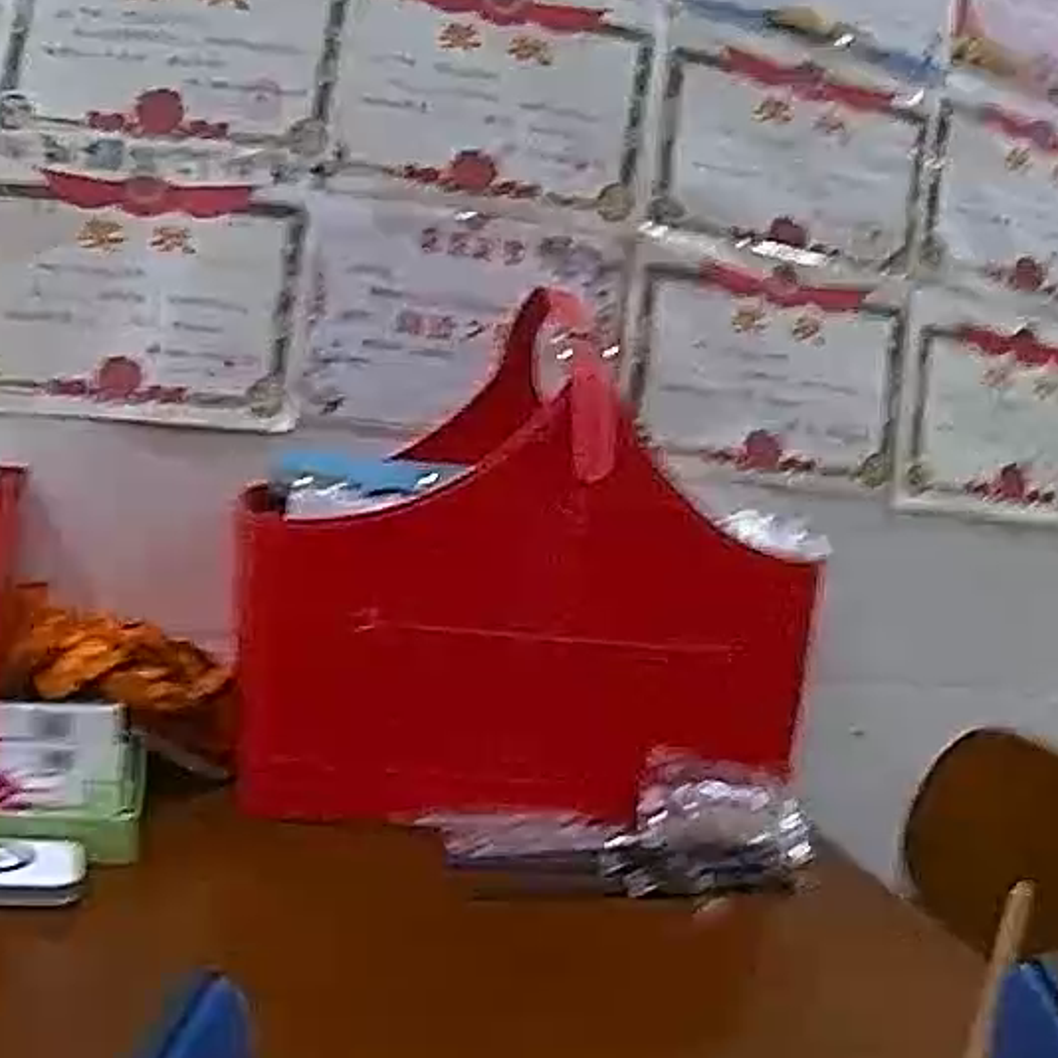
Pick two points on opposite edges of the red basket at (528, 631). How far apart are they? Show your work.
Physical size ≈ 41.6 cm
Edges: (232, 562), (823, 562)
Size in the image = 823 − 232 = 591 px
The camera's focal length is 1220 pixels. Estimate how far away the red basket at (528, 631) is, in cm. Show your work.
Depth = focal length × physical size / size in the image = 1220 × 41.6 / 591 = 85.9 cm
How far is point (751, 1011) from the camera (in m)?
0.64
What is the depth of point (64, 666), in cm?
79.7
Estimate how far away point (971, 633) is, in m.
1.19
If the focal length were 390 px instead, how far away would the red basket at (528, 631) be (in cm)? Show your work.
Depth = focal length × physical size / size in the image = 390 × 41.6 / 591 = 27.5 cm
